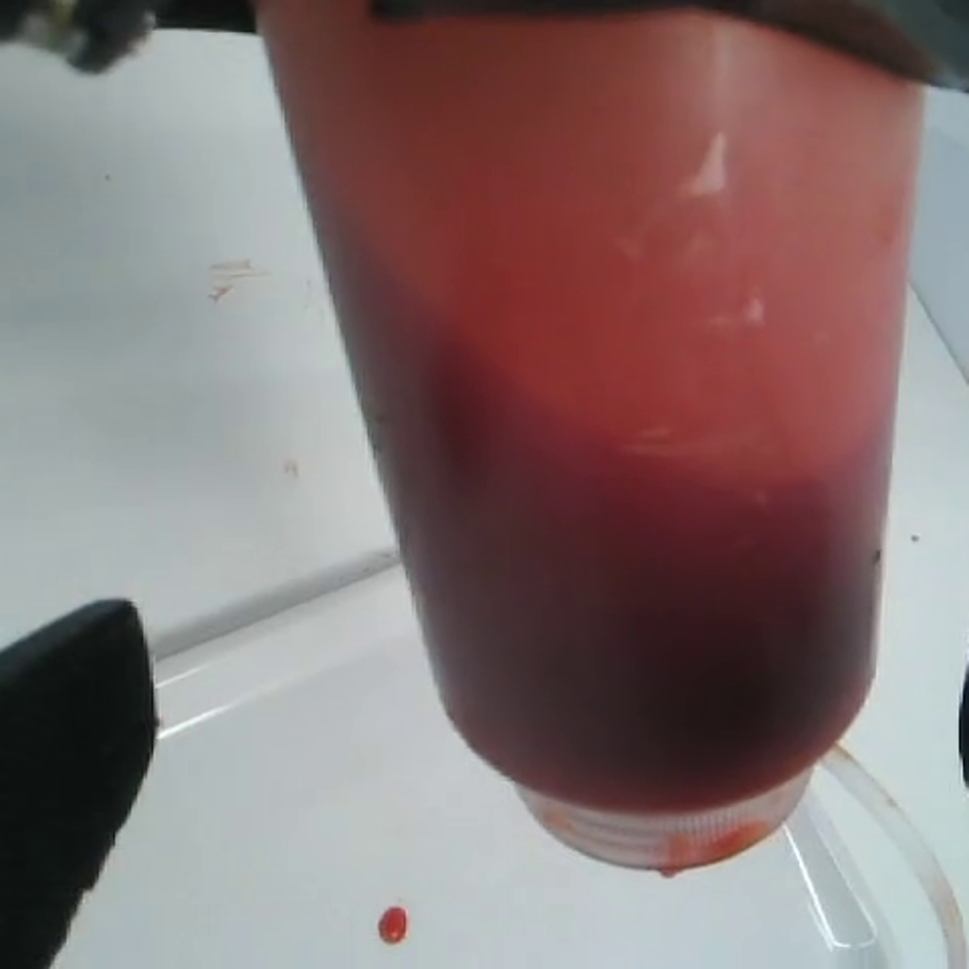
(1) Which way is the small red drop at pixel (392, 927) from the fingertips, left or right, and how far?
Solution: Left: 0.042 metres.
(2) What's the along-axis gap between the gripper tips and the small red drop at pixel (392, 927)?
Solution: Roughly 0.115 metres.
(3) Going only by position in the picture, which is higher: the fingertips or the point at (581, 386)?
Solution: The point at (581, 386).
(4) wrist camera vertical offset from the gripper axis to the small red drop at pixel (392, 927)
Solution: Down: 0.151 metres.
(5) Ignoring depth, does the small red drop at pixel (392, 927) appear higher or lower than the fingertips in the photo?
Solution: Lower.
